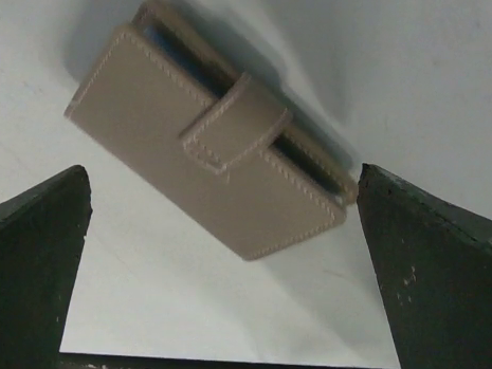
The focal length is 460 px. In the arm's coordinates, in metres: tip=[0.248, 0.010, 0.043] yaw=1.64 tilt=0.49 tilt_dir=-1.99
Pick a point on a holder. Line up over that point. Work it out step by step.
Holder: pixel (212, 142)
Where the gripper would land: (238, 150)
Offset right in the picture ≈ -0.010 m
Offset up in the picture ≈ 0.001 m
Picture right, in the arm's axes = (cos(yaw), sin(yaw)) = (cos(1.64), sin(1.64)) = (-0.069, 0.998)
Picture up, in the arm's axes = (-sin(yaw), cos(yaw)) = (-0.998, -0.069)
Move = offset right · picture right + offset up · picture up = -0.010 · (-0.069, 0.998) + 0.001 · (-0.998, -0.069) = (0.000, -0.010) m
New position = tip + move = (0.248, 0.010) + (0.000, -0.010) = (0.248, 0.000) m
Distance to move = √(0.000² + (-0.010)²) = 0.010 m
Lined up before the move (within 0.02 m)? 0.010 < 0.02, so yes
